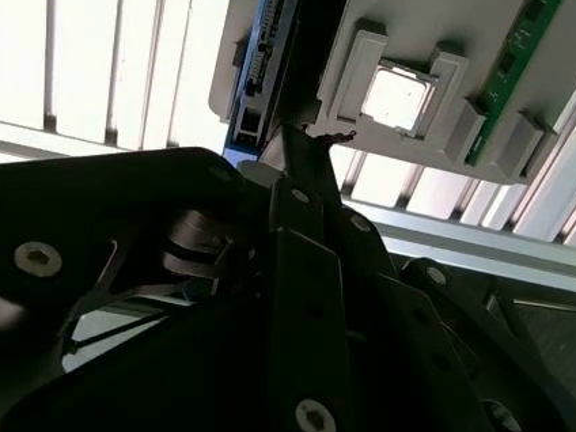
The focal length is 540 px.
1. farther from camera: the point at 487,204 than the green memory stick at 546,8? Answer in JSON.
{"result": true}
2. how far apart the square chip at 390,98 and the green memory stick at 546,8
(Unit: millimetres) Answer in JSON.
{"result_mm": 89}
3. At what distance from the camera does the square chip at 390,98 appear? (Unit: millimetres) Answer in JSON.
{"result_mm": 311}
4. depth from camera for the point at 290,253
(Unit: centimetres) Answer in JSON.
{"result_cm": 9.4}
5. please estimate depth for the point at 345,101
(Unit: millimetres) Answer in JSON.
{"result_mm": 311}
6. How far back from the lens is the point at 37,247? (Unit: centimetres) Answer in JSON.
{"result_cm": 7.5}
